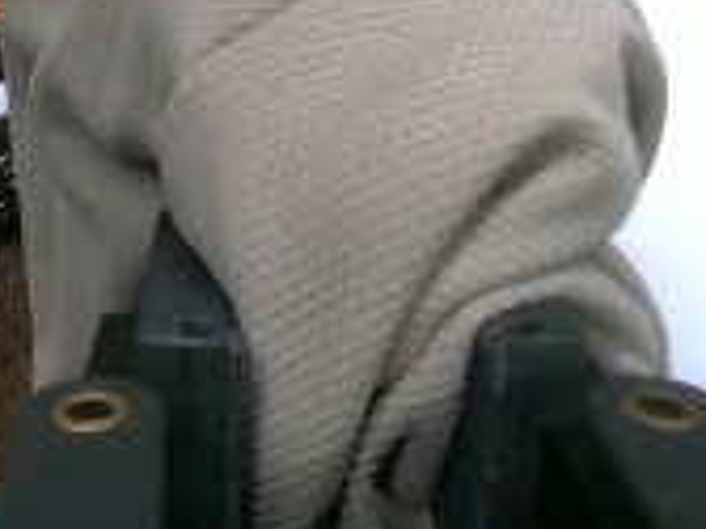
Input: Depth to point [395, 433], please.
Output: Roughly 84 millimetres.
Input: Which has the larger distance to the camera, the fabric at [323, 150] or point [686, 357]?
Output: Point [686, 357].
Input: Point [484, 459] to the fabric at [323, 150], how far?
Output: Roughly 30 millimetres.
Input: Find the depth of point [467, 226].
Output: Roughly 84 millimetres.
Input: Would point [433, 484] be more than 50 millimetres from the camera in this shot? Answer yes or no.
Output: Yes.
